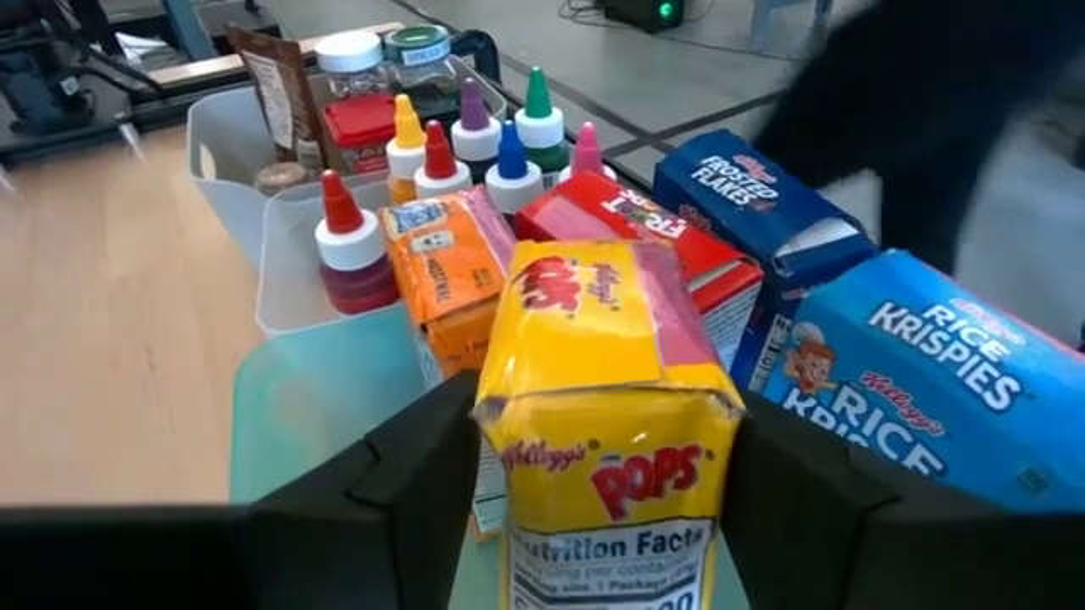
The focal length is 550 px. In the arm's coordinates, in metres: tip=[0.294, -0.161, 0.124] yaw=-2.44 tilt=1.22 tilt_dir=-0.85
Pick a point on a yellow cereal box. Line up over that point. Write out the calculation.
Yellow cereal box: at (607, 409)
Where the gripper would land: (593, 395)
Offset right in the image ≈ 0.000 m
Offset up in the image ≈ -0.021 m
Image right, in the arm's axes = (cos(yaw), sin(yaw)) = (cos(-2.44), sin(-2.44)) = (-0.764, -0.645)
Image up, in the arm's axes = (-sin(yaw), cos(yaw)) = (0.645, -0.764)
Move = offset right × image right + offset up × image up = 0.000 × (-0.764, -0.645) + (-0.021) × (0.645, -0.764) = (-0.014, 0.016) m
Target = tip + move = (0.294, -0.161) + (-0.014, 0.016) = (0.280, -0.145) m
Length of the move = √((-0.014)² + 0.016²) = 0.021 m
Lined up before the move (within 0.02 m)? 0.021 ≥ 0.02, so no
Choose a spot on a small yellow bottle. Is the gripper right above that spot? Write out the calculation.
Small yellow bottle: at (404, 149)
Where the gripper would land: (593, 395)
Offset right in the image ≈ -0.084 m
Offset up in the image ≈ 0.194 m
Image right, in the arm's axes = (cos(yaw), sin(yaw)) = (cos(-2.44), sin(-2.44)) = (-0.764, -0.645)
Image up, in the arm's axes = (-sin(yaw), cos(yaw)) = (0.645, -0.764)
Move = offset right × image right + offset up × image up = -0.084 × (-0.764, -0.645) + 0.194 × (0.645, -0.764) = (0.189, -0.094) m
Target = tip + move = (0.294, -0.161) + (0.189, -0.094) = (0.483, -0.255) m
Length of the move = √(0.189² + (-0.094)²) = 0.211 m
Lined up (within 0.02 m)? 0.211 ≥ 0.02, so no
